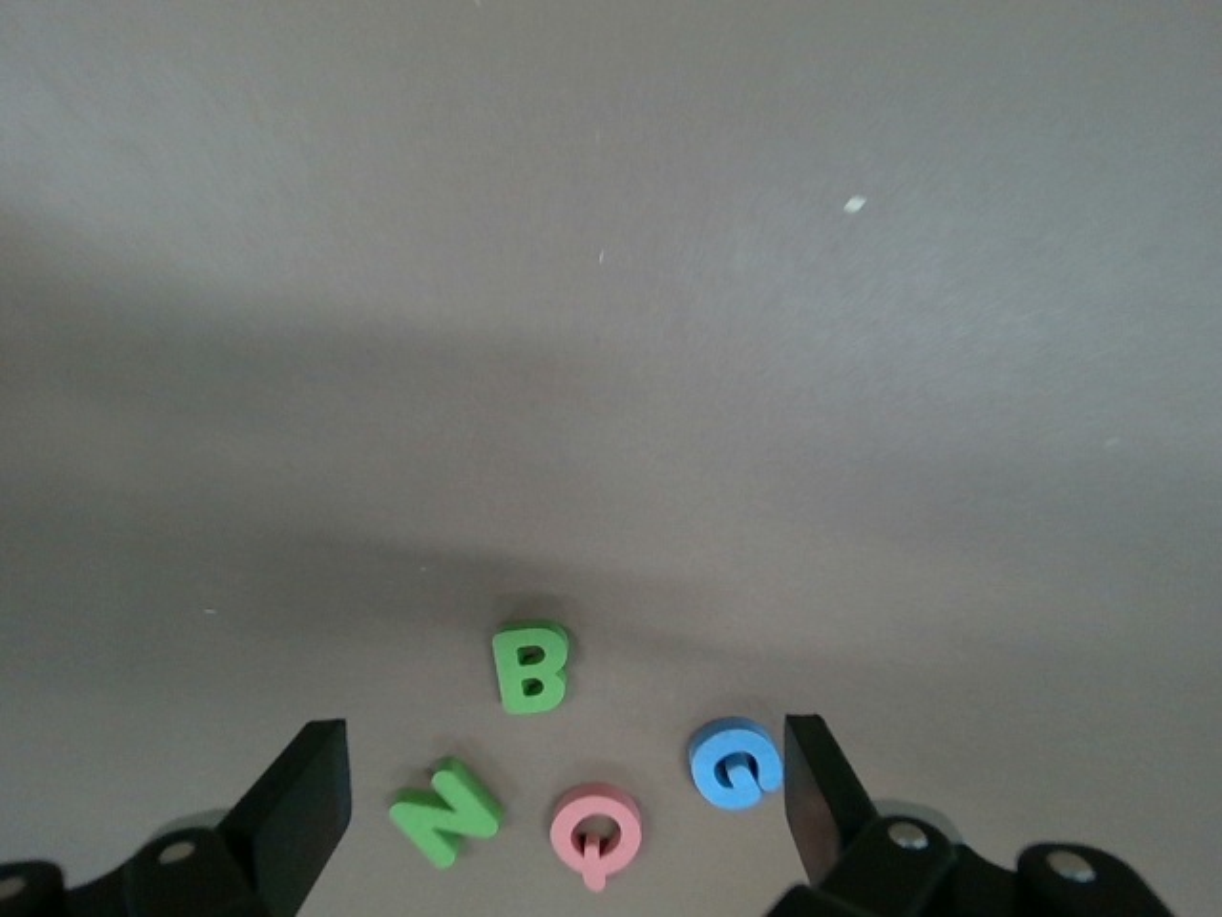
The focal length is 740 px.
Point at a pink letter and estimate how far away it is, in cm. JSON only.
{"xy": [592, 854], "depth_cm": 26.5}
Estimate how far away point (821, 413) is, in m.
0.245
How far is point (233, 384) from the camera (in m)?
0.240
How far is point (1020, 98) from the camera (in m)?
0.228
